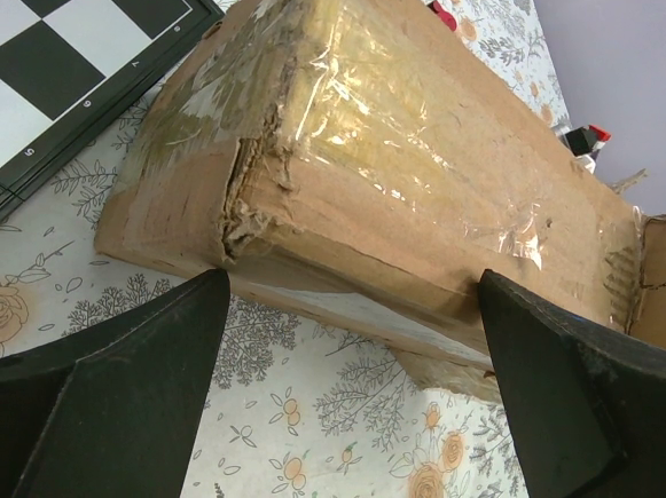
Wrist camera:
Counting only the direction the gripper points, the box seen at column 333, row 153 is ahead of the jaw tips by 0.005 meters.
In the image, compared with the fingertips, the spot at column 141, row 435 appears lower.
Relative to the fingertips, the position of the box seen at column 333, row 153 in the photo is higher.
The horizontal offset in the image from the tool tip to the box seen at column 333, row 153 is 0.005 meters left.
